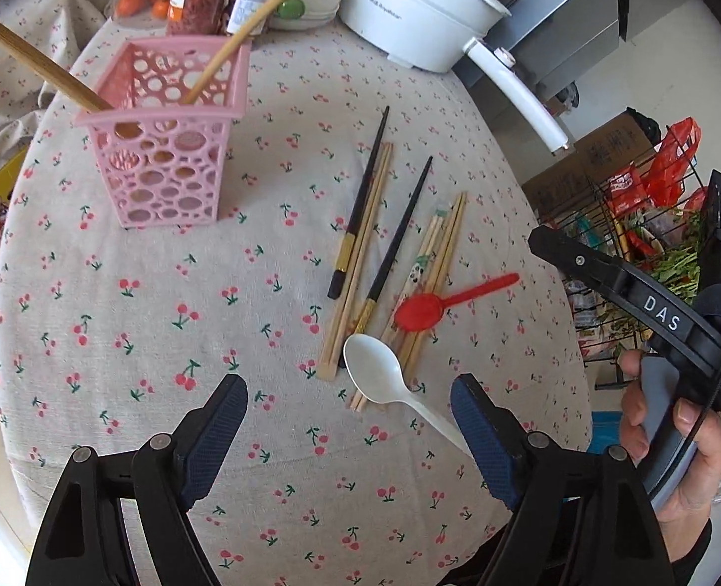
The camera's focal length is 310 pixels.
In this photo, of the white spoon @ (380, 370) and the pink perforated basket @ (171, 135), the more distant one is the white spoon.
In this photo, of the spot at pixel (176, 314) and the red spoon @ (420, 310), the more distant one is the red spoon @ (420, 310).
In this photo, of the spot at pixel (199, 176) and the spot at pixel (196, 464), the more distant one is the spot at pixel (199, 176).
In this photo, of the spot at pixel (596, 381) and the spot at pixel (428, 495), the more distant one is the spot at pixel (596, 381).
